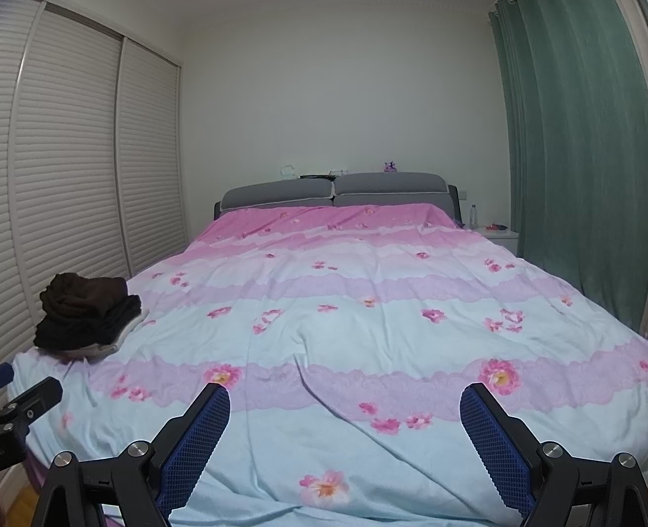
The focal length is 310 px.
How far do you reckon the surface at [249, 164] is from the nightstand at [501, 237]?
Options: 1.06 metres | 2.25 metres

2.25 metres

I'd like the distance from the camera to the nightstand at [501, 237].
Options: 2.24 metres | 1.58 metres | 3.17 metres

2.24 metres

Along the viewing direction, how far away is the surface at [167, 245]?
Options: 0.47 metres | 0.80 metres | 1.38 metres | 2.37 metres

2.37 metres

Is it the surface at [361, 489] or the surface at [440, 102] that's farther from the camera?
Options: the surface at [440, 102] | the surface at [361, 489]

the surface at [440, 102]

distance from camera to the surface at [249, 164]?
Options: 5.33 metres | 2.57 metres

2.57 metres

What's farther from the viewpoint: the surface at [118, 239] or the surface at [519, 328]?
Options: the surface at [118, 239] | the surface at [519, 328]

the surface at [118, 239]

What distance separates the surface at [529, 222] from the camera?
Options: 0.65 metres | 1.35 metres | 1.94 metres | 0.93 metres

1.94 metres

